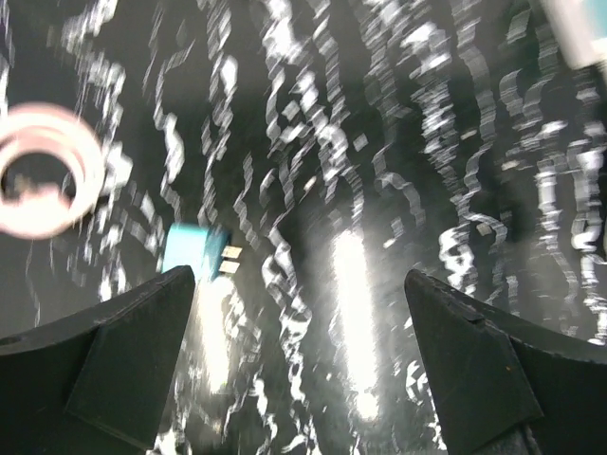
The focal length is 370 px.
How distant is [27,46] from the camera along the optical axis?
321mm

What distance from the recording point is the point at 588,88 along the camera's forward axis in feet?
1.145

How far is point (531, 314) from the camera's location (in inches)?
13.58

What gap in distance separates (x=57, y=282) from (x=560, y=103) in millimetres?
490

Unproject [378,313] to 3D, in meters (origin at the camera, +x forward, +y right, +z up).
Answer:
(0.337, 0.067, -0.075)

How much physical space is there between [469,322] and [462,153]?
285mm

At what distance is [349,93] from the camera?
33.6 centimetres

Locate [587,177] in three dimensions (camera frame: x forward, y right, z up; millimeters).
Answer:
(348, 269, 51)

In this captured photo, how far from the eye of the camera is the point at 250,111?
0.332 meters

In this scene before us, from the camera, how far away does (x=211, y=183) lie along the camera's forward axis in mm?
329

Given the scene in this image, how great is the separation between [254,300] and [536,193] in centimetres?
28.1

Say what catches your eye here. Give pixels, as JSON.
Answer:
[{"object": "wooden ring", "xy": [44, 170]}]

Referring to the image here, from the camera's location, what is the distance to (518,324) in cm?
9.0

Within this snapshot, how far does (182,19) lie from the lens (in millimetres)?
329

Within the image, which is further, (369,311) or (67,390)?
(369,311)

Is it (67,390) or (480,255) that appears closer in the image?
(67,390)

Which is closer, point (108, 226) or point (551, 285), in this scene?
point (108, 226)
